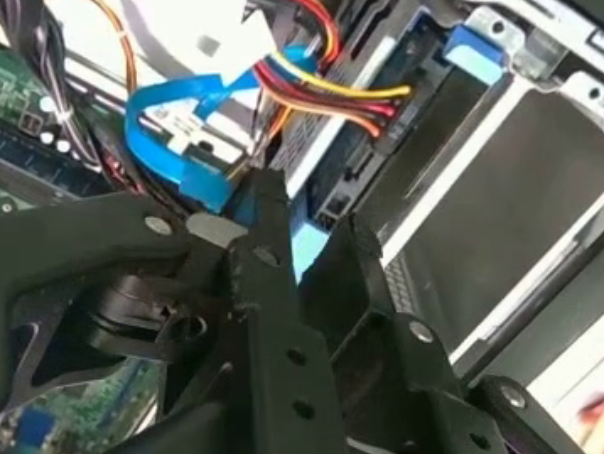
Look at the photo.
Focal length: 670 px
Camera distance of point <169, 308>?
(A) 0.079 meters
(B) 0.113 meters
B
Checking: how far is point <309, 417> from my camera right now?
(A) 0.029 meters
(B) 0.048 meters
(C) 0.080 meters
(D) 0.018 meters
C
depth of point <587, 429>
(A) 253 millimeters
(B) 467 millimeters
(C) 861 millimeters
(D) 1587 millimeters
B
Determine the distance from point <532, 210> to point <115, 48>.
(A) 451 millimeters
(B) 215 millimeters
B
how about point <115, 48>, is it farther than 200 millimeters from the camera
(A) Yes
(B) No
A
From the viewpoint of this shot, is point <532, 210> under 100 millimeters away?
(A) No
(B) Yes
A
